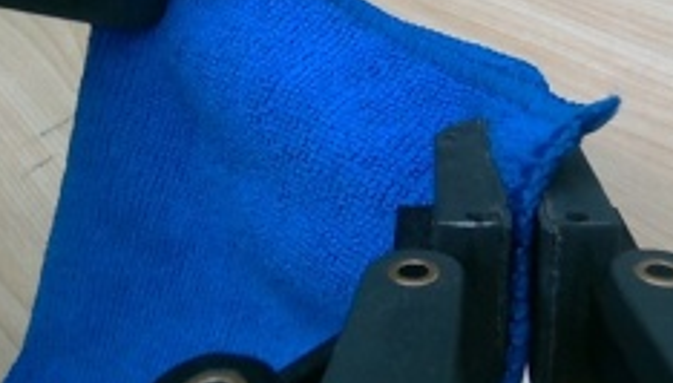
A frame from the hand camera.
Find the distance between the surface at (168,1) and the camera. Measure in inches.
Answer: 6.0 in
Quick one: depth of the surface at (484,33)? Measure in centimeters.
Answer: 31.9 cm
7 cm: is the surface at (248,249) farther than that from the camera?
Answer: yes
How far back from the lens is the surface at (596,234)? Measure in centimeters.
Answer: 7.2 cm
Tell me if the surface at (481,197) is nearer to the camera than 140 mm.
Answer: yes
